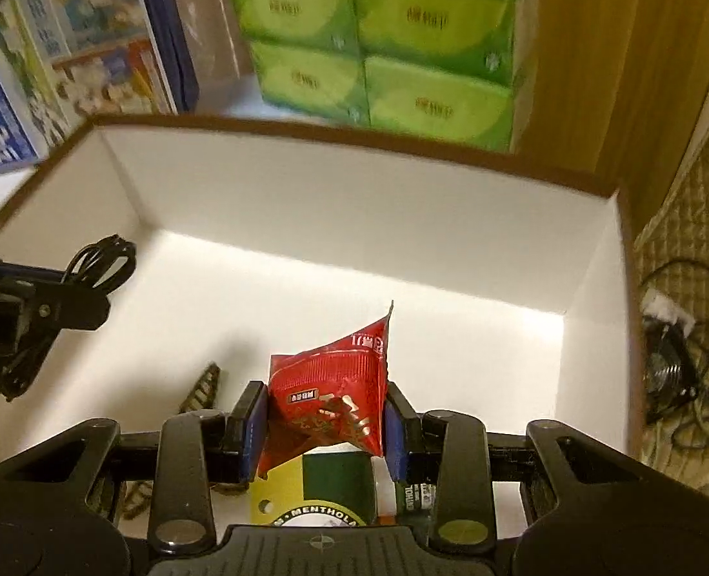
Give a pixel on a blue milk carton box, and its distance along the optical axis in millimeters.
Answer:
(59,45), 354 millimeters

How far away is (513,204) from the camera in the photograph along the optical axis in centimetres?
24.7

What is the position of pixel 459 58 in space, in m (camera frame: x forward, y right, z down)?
(0.329, 0.082, -0.172)

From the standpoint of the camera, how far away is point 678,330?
0.534 meters

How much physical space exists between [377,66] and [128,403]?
323 mm

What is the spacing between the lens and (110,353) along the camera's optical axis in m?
0.305

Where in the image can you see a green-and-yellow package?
(323, 490)

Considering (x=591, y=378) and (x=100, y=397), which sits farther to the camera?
(x=100, y=397)

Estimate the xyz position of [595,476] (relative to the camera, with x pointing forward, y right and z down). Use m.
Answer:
(0.075, 0.044, 0.034)

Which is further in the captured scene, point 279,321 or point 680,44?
point 680,44

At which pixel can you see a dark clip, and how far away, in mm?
[200, 390], 272 mm

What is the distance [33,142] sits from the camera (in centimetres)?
43.4

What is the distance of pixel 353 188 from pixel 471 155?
7.3cm

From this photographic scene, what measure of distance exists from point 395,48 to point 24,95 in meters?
0.376

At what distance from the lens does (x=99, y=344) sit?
0.309 meters

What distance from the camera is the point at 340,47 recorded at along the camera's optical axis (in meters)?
0.375

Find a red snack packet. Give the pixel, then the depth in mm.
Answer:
(333, 390), 135 mm

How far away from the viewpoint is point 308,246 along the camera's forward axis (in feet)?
1.088

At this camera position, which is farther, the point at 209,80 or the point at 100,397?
the point at 209,80

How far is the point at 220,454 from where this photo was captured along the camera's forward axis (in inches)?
3.65

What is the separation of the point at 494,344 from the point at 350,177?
137 mm
